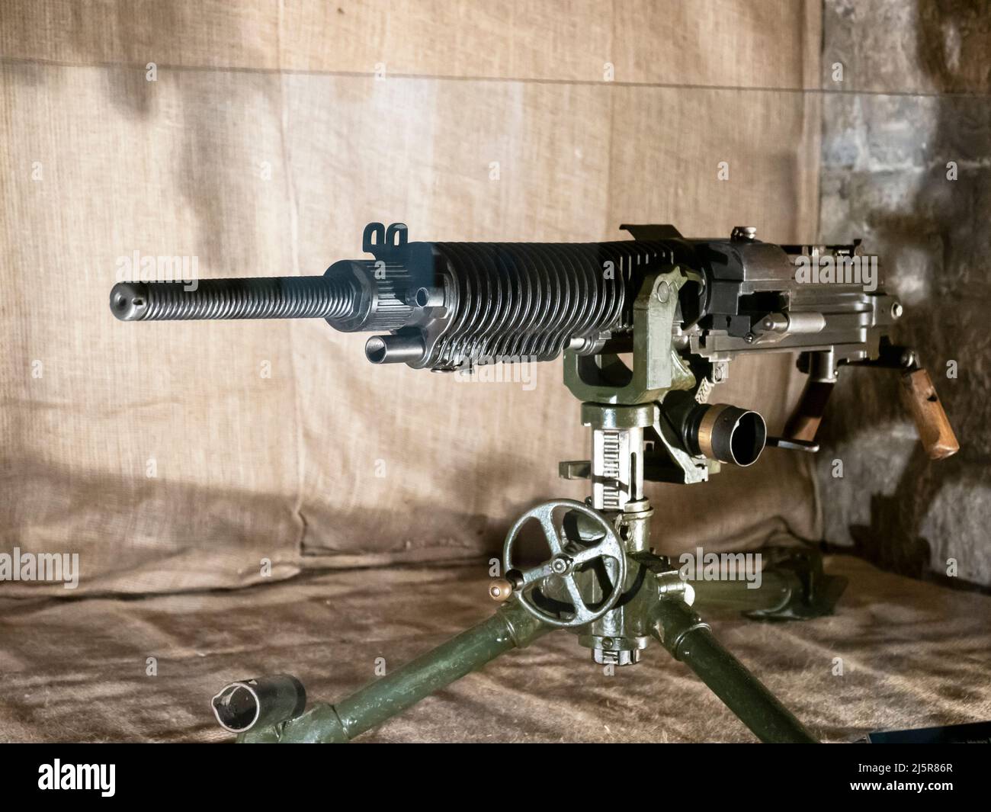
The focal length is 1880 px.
1. Give the depth of the gun barrel relative to the camera. Measure in metres.
1.92 metres
2. Distance of the wooden pistol grip at (x=928, y=415) from the lens in metres?
2.54 metres
3. Give an estimate of the distance between the green metal tube at (x=410, y=680) and the gun barrel at (x=233, y=299). Measure in metres.
0.52 metres
4. Range to the green metal tube at (x=410, y=680) in metres?
2.17 metres
5. Could you estimate how far the point at (x=750, y=73) is from the camera in metres?
2.80 metres
